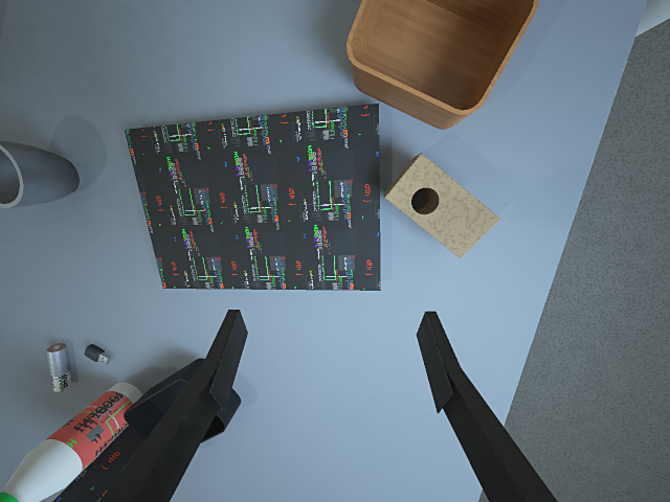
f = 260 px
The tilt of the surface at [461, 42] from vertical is 90 degrees.
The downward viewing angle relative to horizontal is 72 degrees.
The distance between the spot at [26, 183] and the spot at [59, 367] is 25.6 centimeters.
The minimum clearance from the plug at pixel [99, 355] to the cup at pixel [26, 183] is 18.4 centimeters.
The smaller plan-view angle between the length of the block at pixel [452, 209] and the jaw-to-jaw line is 37 degrees.
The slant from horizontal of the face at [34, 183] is 88 degrees.
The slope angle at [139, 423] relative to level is 90 degrees.
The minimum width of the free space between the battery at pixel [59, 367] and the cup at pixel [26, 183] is 19.8 centimeters.
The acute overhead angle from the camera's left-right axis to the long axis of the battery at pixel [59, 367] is 79 degrees.
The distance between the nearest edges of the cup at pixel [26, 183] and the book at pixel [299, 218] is 7.5 centimeters.
